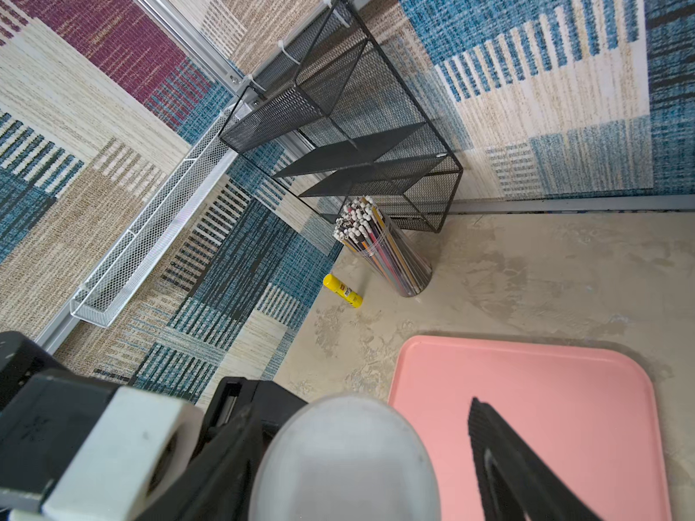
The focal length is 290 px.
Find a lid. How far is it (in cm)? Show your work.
Position in the image: (343, 463)
Edge pixels: (263, 457), (429, 457)
Span in the image = 429 - 263 = 166 px
Actual span ≈ 5.4 cm
Distance from the camera = focal length * actual span / span in the image = 290 * 5.4 / 166 = 9.4 cm
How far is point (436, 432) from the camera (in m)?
0.398
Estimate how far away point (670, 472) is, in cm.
26.0
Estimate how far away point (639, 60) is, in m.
0.297
